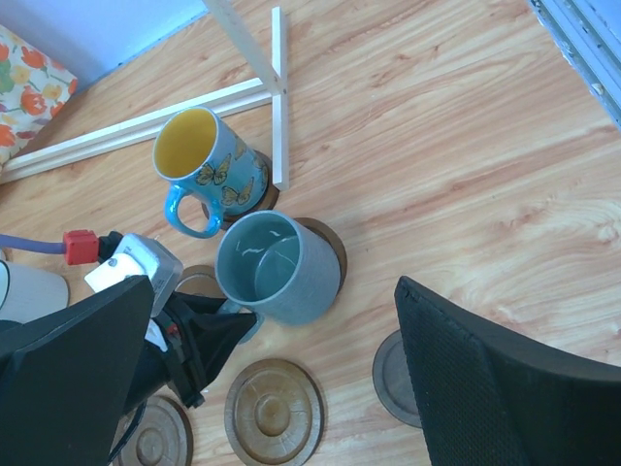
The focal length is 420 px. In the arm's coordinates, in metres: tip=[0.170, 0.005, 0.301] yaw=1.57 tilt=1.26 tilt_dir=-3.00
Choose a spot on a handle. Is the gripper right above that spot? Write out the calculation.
Handle: pixel (179, 191)
Going straight down, the gripper lands at: (406, 350)
Error right in the image ~ -0.195 m
Error up in the image ~ 0.155 m
Image right, in the arm's axes = (cos(yaw), sin(yaw)) = (cos(1.57), sin(1.57)) = (0.001, 1.000)
Image up, in the arm's axes = (-sin(yaw), cos(yaw)) = (-1.000, 0.001)
Move = error right * image right + error up * image up = -0.195 * (0.001, 1.000) + 0.155 * (-1.000, 0.001) = (-0.155, -0.195) m
Target = tip + move = (0.170, 0.005) + (-0.155, -0.195) = (0.015, -0.190) m
Distance to move = sqrt((-0.155)**2 + (-0.195)**2) = 0.249 m
Lined up (within 0.02 m)? 0.249 >= 0.02, so no
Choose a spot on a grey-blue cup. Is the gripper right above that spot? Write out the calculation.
Grey-blue cup: pixel (276, 262)
Going straight down, the gripper lands at: (406, 350)
Error right in the image ~ -0.126 m
Error up in the image ~ 0.094 m
Image right, in the arm's axes = (cos(yaw), sin(yaw)) = (cos(1.57), sin(1.57)) = (0.001, 1.000)
Image up, in the arm's axes = (-sin(yaw), cos(yaw)) = (-1.000, 0.001)
Move = error right * image right + error up * image up = -0.126 * (0.001, 1.000) + 0.094 * (-1.000, 0.001) = (-0.094, -0.126) m
Target = tip + move = (0.170, 0.005) + (-0.094, -0.126) = (0.076, -0.121) m
Distance to move = sqrt((-0.094)**2 + (-0.126)**2) = 0.157 m
Lined up (within 0.02 m)? 0.157 >= 0.02, so no
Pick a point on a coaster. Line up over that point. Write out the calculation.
Coaster: pixel (273, 415)
Going straight down, the gripper lands at: (406, 350)
Error right in the image ~ -0.139 m
Error up in the image ~ -0.060 m
Image right, in the arm's axes = (cos(yaw), sin(yaw)) = (cos(1.57), sin(1.57)) = (0.001, 1.000)
Image up, in the arm's axes = (-sin(yaw), cos(yaw)) = (-1.000, 0.001)
Move = error right * image right + error up * image up = -0.139 * (0.001, 1.000) + (-0.060) * (-1.000, 0.001) = (0.060, -0.139) m
Target = tip + move = (0.170, 0.005) + (0.060, -0.139) = (0.230, -0.134) m
Distance to move = sqrt(0.060**2 + (-0.139)**2) = 0.151 m
Lined up before the move (within 0.02 m)? 0.151 >= 0.02, so no
